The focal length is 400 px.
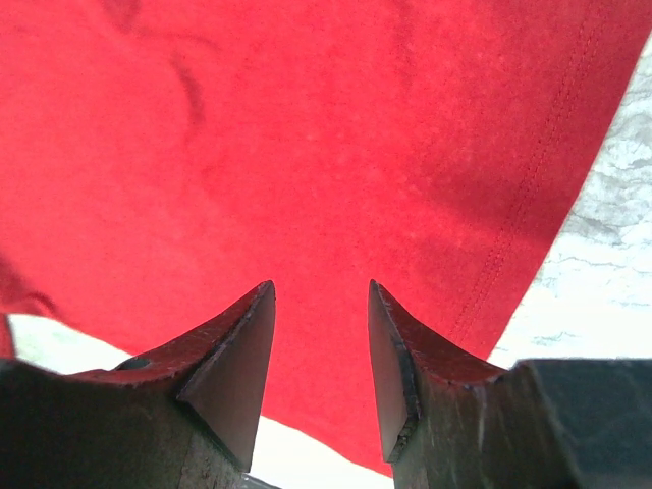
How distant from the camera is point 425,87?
18.2 cm

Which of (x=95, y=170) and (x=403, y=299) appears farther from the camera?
(x=95, y=170)

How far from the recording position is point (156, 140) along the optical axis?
0.778 feet

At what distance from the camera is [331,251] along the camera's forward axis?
23.4 centimetres

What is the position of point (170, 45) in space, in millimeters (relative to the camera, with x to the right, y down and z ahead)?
(-86, -104, 210)

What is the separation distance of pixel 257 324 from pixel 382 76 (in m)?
0.130

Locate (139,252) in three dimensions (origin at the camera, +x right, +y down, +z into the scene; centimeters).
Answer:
(-13.7, 0.7, 28.1)

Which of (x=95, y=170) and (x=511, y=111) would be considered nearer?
(x=511, y=111)

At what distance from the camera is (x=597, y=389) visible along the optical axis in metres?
0.032

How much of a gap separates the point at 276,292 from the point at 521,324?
14.5 cm

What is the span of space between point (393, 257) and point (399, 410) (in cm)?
15.0

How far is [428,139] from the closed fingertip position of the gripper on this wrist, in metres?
0.095

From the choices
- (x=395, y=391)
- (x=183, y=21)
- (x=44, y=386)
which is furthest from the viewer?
(x=183, y=21)

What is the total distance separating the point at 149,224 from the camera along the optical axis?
0.877ft

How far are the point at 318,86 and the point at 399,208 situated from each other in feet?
0.242

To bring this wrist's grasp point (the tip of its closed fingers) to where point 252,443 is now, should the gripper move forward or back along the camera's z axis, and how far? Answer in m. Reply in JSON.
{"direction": "back", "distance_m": 0.037}

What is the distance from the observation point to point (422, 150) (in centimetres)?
19.5

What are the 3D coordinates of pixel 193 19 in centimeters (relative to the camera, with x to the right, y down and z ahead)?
(-7.2, -11.3, 20.1)

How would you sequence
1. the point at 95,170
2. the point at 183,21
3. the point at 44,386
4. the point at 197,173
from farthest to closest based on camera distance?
the point at 95,170 → the point at 197,173 → the point at 183,21 → the point at 44,386

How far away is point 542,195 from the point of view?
18.6 cm

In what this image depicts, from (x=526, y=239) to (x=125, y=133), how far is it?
23.5 centimetres

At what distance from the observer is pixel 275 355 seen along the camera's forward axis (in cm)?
28.2

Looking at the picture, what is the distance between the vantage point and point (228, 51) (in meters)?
0.202

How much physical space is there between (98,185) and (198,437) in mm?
249

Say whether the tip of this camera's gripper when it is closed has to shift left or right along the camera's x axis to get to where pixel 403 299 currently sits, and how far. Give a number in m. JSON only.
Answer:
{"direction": "right", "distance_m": 0.046}

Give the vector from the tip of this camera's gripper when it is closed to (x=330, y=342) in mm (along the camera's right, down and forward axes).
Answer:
(3, 47, 113)

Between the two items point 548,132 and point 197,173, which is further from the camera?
point 197,173
